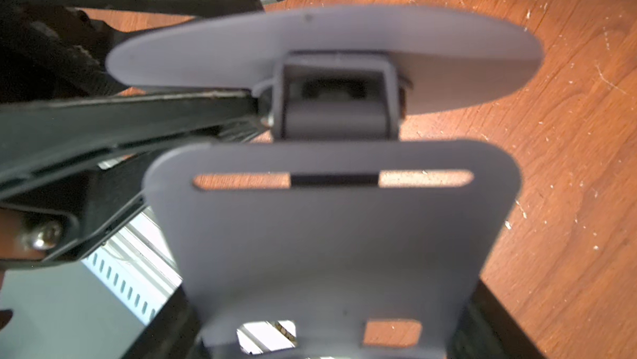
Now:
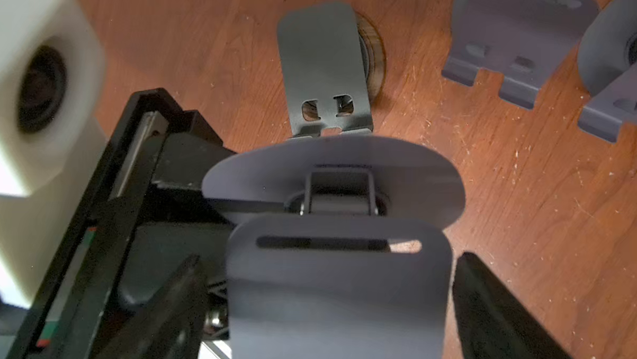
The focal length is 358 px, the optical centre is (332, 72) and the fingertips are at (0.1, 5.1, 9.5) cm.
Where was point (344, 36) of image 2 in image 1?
out of view
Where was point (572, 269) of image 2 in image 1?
[583, 150]
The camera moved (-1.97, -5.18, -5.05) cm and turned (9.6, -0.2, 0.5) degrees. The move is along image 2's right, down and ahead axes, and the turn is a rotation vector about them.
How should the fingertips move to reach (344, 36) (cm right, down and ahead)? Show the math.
Match in image 1: out of view, so can't triangulate
Depth by eye: about 27.7 cm
Right of the camera: about 0.9 cm
Down from the camera: about -2.6 cm
From the fingertips = (right, down, depth) - fingertips = (0.9, -2.6, 27.7) - (0.1, 5.1, 9.5) = (0.8, -7.7, 18.2) cm
Would the fingertips close on that exact spot? no
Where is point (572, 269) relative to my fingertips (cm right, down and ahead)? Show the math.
Match in image 1: (583, 150)
Lens distortion: small, but non-square pixels can throw off triangulation
Depth by eye: about 24.5 cm
Right of the camera: about 16.5 cm
Down from the camera: about 12.6 cm
From the fingertips = (right, down, depth) - fingertips = (16.5, 12.6, 24.5) - (0.1, 5.1, 9.5) = (16.4, 7.5, 15.0) cm
Would the fingertips close on that exact spot? no
